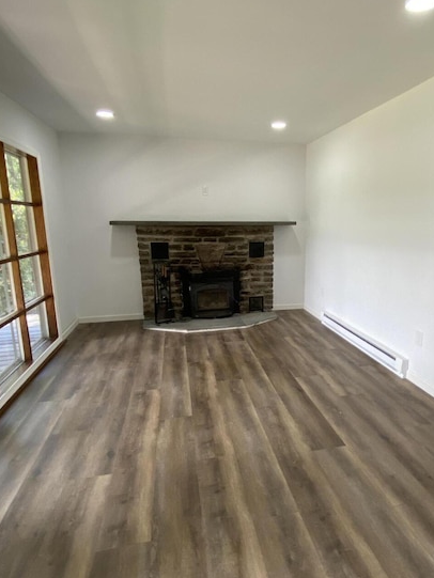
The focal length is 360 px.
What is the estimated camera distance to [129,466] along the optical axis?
2.19 meters

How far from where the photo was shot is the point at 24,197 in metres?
3.99

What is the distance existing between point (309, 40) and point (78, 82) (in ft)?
6.20

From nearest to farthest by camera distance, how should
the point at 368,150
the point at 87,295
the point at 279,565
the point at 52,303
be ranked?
the point at 279,565
the point at 368,150
the point at 52,303
the point at 87,295

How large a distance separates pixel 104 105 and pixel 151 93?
0.64 m

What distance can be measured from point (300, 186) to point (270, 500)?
4.44 meters

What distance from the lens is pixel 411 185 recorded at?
9.42ft

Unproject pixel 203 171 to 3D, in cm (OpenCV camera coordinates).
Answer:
(-14, -162, 509)

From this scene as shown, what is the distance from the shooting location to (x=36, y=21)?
2160mm

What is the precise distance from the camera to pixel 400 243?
3.04 meters

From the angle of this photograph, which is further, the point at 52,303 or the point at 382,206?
the point at 52,303

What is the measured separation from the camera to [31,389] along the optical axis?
3.31 m

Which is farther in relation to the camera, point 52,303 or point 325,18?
point 52,303

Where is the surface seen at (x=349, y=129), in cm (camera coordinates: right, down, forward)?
(151, -179, 391)

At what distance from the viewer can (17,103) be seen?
3658 mm

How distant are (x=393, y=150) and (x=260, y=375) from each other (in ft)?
7.84

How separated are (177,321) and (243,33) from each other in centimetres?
359

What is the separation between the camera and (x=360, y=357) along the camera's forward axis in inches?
139

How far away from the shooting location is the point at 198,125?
14.0ft

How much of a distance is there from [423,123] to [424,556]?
2.88 meters

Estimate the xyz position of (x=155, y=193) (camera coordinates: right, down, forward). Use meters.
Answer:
(-0.78, -1.29, 5.09)

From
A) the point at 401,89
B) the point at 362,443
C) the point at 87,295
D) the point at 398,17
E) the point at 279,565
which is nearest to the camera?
the point at 279,565

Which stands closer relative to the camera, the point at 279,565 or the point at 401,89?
the point at 279,565
